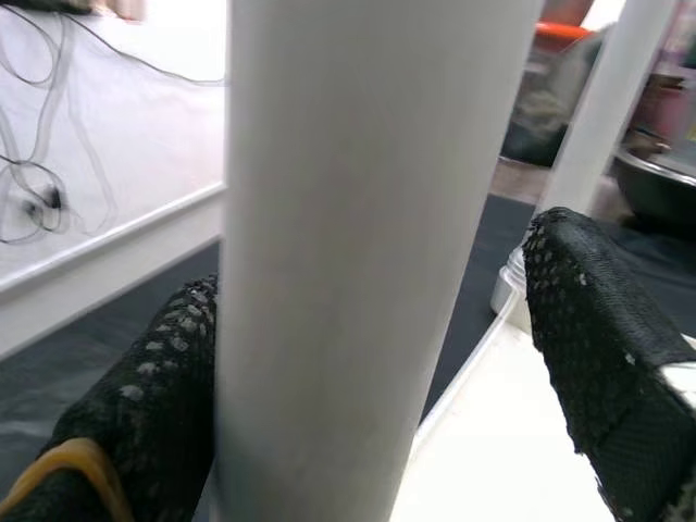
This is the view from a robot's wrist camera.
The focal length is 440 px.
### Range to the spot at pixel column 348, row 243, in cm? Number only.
5.6

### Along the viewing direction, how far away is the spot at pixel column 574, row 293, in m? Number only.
0.071

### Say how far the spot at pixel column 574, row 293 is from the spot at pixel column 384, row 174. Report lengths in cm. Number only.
3.9

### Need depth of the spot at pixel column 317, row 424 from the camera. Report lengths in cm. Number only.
6.3

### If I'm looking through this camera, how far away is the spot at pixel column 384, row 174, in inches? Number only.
2.2

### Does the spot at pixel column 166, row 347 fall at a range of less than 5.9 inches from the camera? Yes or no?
yes

